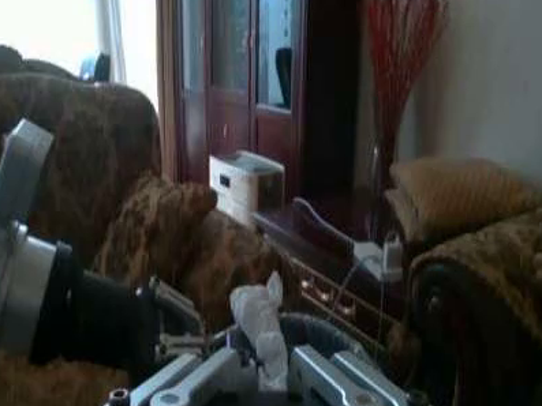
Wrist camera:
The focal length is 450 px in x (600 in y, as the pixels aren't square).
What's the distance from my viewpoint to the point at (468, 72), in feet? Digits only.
6.9

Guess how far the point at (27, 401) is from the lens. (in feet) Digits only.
3.4

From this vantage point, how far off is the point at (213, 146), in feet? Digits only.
10.4

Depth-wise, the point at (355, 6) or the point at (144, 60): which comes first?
point at (355, 6)

